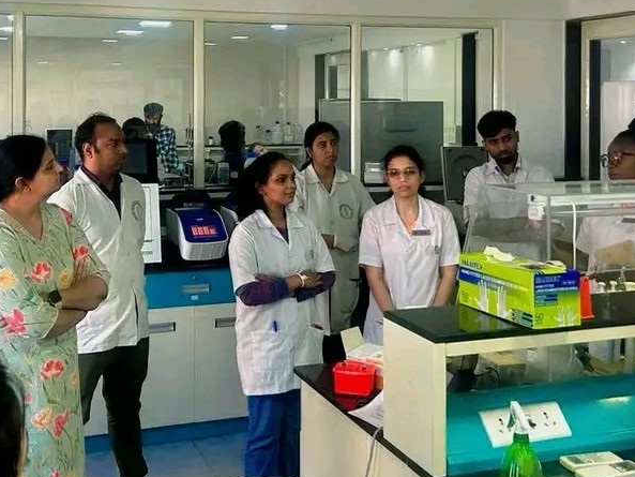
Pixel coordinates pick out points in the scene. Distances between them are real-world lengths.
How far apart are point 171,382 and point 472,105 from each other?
289 centimetres

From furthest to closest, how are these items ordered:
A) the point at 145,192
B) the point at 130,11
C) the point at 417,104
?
1. the point at 417,104
2. the point at 130,11
3. the point at 145,192

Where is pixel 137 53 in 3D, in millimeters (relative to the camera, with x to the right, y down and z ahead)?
(-1212, -1249, 5469)

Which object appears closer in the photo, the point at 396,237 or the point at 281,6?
the point at 396,237

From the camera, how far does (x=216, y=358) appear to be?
418 cm

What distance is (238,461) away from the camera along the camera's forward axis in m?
3.92

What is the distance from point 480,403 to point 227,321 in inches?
93.9

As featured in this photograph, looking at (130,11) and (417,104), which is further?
(417,104)

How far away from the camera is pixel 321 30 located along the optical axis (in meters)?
5.36

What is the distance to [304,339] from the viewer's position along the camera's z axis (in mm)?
3084

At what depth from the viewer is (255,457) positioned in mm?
2967

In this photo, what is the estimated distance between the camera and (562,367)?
2.16 meters

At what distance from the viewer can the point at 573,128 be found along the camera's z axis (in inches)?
225

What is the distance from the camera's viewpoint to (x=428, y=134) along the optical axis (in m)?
5.54

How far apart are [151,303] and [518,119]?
290cm

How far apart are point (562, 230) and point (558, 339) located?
497 mm

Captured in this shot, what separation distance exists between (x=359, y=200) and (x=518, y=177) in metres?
0.98

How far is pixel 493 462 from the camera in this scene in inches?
73.6

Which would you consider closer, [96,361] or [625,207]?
[625,207]

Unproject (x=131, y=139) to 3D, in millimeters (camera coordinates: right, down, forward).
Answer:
(-942, -498, 4113)

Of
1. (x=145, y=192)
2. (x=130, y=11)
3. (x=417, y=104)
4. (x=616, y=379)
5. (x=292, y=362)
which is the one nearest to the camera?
(x=616, y=379)

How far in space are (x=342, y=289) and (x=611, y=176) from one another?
1320 millimetres

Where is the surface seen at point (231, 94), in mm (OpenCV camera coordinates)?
(-579, -969, 5538)
